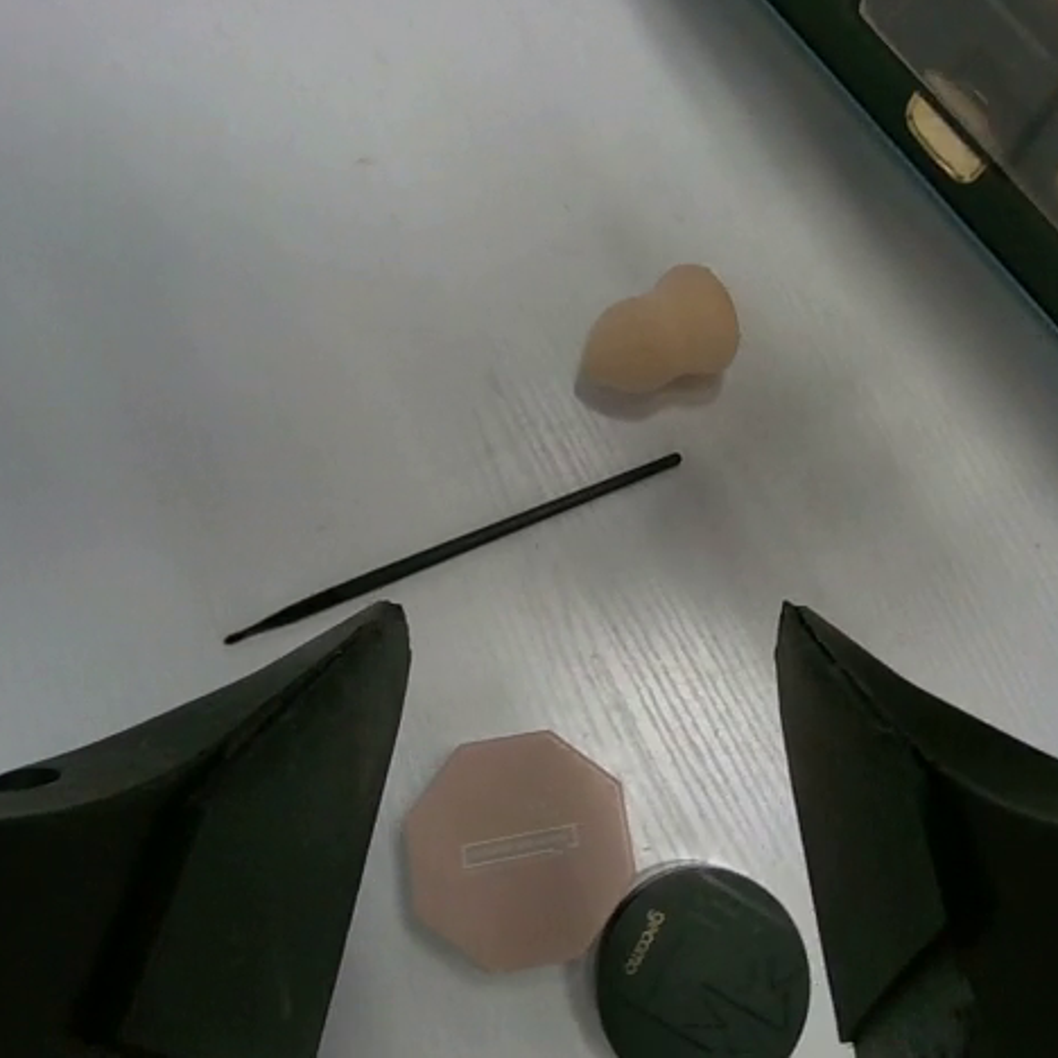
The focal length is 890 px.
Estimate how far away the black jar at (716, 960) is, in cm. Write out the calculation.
Actual span ≈ 6.1 cm
Edge pixels: (595, 960), (805, 960)
Span in the image = 805 − 595 = 210 px
Distance from the camera = focal length × actual span ÷ span in the image = 890 × 6.1 ÷ 210 = 25.9 cm
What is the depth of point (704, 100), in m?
0.362
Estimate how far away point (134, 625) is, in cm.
27.8
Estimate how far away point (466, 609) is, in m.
0.293
